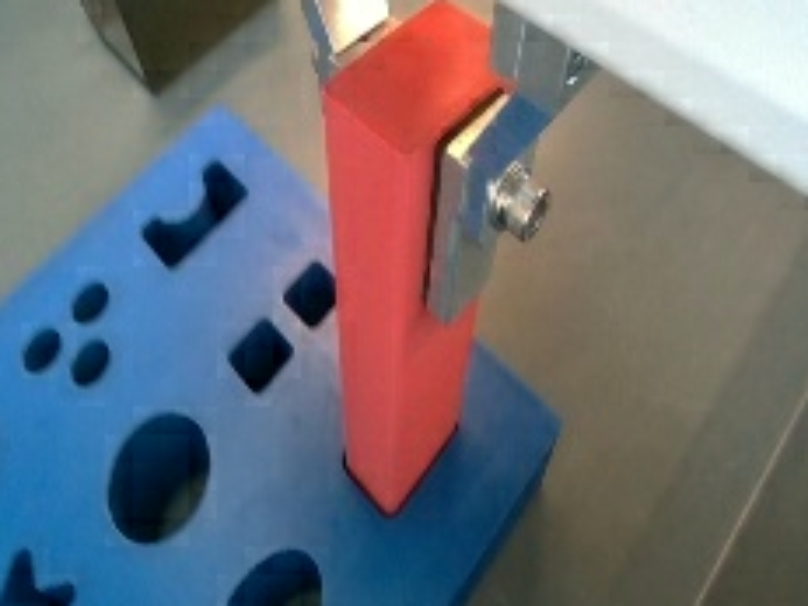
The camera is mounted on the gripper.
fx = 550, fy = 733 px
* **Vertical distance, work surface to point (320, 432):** 0.049 m
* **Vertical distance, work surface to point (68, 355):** 0.049 m
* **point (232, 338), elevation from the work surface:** 0.049 m
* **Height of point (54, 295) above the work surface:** 0.049 m
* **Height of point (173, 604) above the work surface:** 0.050 m
